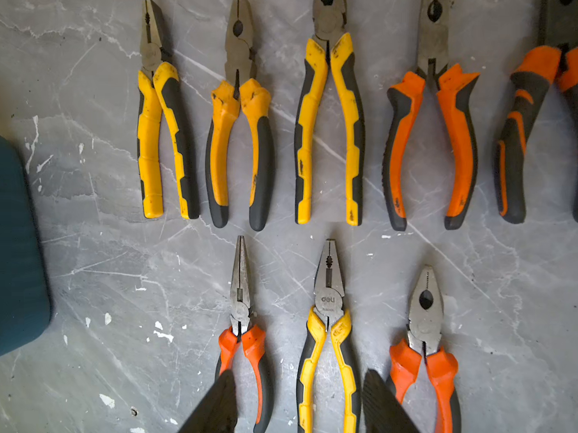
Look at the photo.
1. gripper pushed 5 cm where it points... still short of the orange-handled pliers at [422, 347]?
Yep.
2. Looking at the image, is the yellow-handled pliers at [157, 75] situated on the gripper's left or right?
left
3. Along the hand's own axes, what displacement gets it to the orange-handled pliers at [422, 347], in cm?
right: 9.1, down: 6.4, forward: 7.4
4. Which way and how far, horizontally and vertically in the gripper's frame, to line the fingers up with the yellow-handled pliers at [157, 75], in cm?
left: 11.6, up: 10.1
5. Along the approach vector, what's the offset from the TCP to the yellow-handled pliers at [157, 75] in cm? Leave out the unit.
18.8
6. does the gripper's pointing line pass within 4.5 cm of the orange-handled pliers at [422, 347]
Nope.
